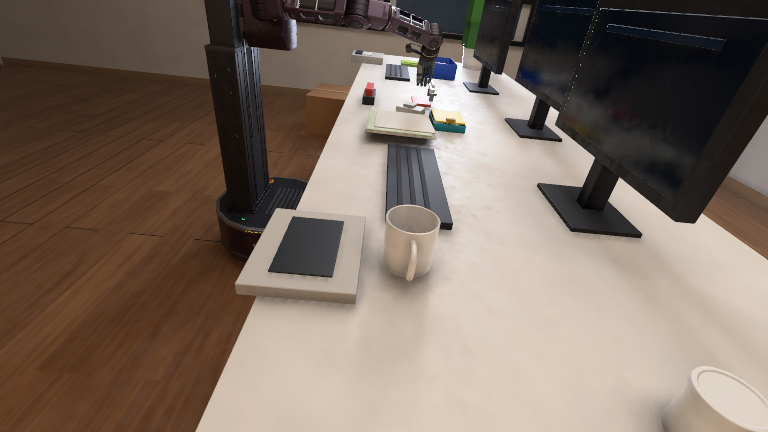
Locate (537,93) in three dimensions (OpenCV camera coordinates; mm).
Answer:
(583, -465, 1351)

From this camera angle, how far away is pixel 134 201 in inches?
80.16

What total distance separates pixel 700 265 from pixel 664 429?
1.514ft

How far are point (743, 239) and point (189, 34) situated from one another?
5.30m

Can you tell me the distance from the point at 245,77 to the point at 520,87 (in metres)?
1.61

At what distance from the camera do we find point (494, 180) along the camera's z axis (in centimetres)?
97.7

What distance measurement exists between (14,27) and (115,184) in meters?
3.62

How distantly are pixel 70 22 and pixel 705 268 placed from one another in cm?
568.9

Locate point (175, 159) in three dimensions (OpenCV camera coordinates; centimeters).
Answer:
(-148.7, -40.3, 253.7)

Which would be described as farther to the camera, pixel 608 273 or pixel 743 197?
pixel 743 197

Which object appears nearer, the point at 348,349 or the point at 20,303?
the point at 348,349

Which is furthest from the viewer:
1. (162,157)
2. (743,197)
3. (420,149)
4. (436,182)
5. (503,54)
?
(743,197)

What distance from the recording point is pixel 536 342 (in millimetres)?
513

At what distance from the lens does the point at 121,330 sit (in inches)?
51.66

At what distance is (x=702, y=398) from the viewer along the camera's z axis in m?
0.37

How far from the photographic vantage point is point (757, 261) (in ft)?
2.48

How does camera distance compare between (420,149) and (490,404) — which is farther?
(420,149)

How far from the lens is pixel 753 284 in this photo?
685 mm

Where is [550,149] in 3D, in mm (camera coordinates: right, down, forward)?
(583, -233, 1245)

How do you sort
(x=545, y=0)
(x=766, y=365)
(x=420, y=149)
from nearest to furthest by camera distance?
1. (x=766, y=365)
2. (x=420, y=149)
3. (x=545, y=0)

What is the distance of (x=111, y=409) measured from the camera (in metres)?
1.08

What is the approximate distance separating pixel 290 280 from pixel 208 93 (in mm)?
4198

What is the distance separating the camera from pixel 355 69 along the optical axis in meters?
4.13
